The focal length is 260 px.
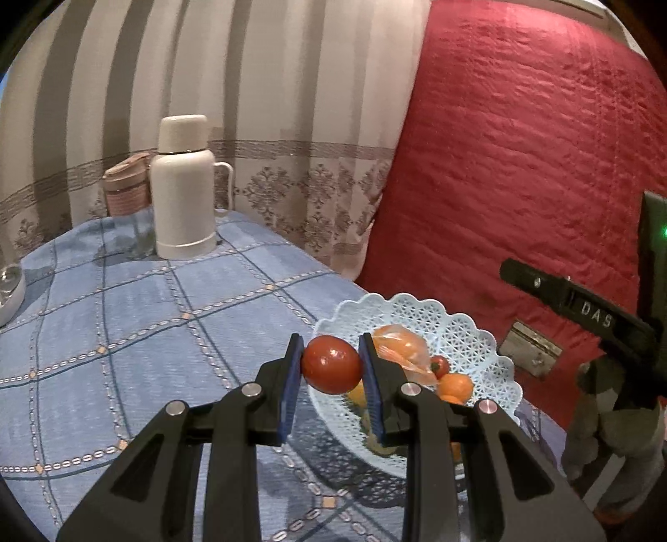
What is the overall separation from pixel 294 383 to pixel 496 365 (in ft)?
0.81

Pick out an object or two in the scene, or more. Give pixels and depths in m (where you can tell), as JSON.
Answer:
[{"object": "white thermos", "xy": [183, 187], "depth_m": 0.343}, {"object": "red quilt", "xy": [521, 166], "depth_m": 0.693}, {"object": "light blue lattice fruit basket", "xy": [467, 334], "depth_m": 0.272}, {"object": "clear glass", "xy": [139, 233]}, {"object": "blue checked tablecloth", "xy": [125, 334], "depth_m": 0.234}, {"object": "pink lidded cup", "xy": [125, 183], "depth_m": 0.292}]

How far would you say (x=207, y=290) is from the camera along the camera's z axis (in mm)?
333

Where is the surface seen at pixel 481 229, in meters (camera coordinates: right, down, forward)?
(0.575, -0.175, 0.842)

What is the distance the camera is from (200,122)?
1.056ft

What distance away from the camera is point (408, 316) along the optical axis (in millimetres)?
300

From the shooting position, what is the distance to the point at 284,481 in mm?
150

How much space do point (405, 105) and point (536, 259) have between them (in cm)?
86.3

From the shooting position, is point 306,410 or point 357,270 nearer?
point 306,410

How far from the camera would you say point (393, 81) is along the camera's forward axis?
0.82 m

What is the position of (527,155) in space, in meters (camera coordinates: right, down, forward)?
(0.740, -0.446, 0.664)

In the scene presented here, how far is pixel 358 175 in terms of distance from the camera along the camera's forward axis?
927 mm

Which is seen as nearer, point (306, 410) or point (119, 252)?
point (306, 410)

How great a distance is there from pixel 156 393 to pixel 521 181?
111.7 cm

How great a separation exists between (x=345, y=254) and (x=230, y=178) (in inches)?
28.21

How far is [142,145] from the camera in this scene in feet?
1.28

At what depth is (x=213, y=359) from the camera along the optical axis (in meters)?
0.24

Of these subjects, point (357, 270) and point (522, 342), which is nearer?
point (522, 342)
